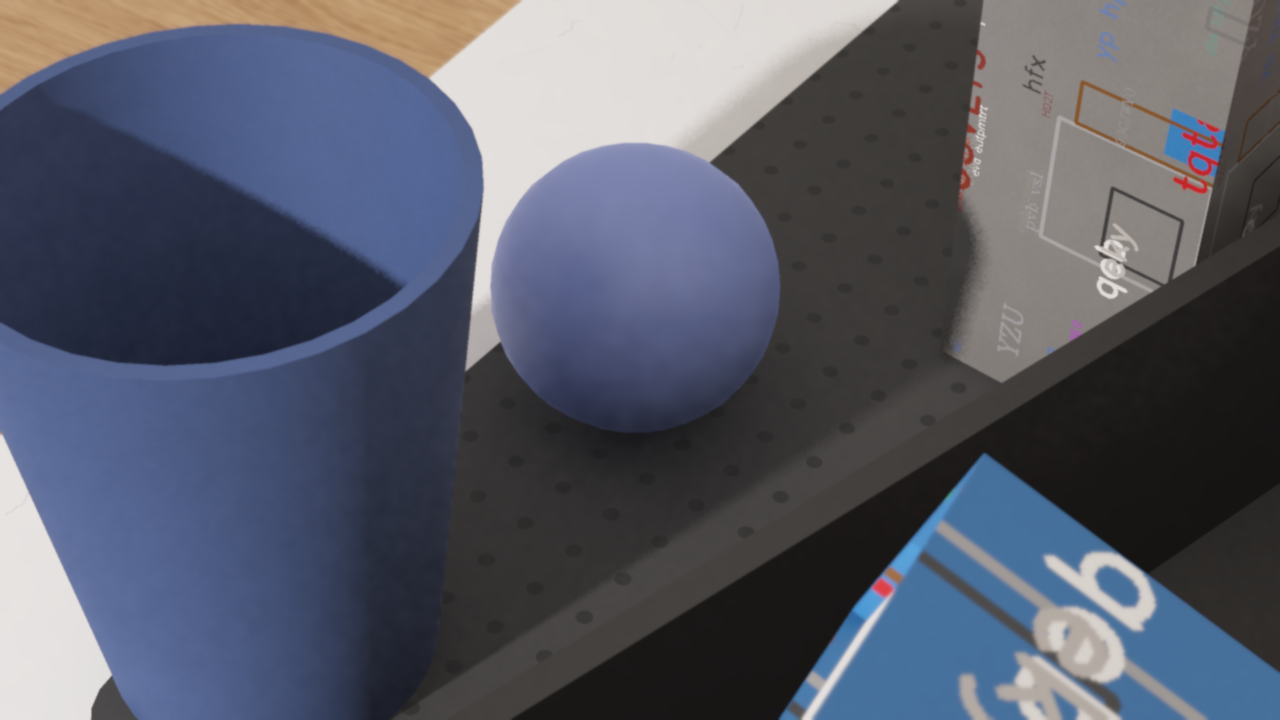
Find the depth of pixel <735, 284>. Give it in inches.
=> 17.2 inches.
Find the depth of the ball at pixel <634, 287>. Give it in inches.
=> 16.9 inches.
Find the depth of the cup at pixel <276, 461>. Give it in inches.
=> 13.5 inches.
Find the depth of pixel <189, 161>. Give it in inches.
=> 15.7 inches.
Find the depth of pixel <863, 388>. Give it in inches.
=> 18.8 inches.
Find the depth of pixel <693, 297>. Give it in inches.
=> 17.0 inches.
